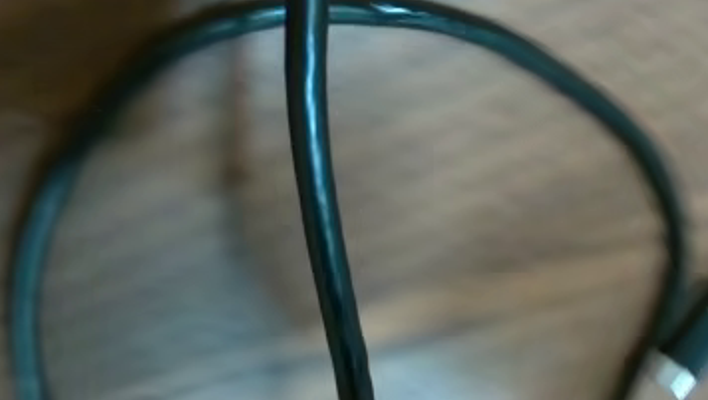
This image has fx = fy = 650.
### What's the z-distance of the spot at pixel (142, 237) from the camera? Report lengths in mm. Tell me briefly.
The distance between the lens and the spot at pixel (142, 237) is 112 millimeters.

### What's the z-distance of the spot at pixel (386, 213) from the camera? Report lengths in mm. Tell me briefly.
The distance between the lens and the spot at pixel (386, 213) is 124 millimeters.

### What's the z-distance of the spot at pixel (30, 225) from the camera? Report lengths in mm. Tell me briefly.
The distance between the lens and the spot at pixel (30, 225) is 106 millimeters.

